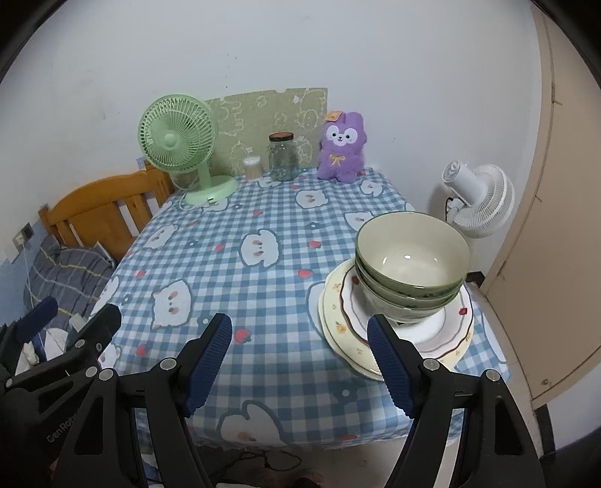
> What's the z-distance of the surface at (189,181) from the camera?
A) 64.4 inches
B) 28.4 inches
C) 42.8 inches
B
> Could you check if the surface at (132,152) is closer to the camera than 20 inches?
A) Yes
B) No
B
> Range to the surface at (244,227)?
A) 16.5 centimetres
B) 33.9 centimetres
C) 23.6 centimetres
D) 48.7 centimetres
D
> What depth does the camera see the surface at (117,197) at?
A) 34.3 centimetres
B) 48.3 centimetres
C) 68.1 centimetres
C
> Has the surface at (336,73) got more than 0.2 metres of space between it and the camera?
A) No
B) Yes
B
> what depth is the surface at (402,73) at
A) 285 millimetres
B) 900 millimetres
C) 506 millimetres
C
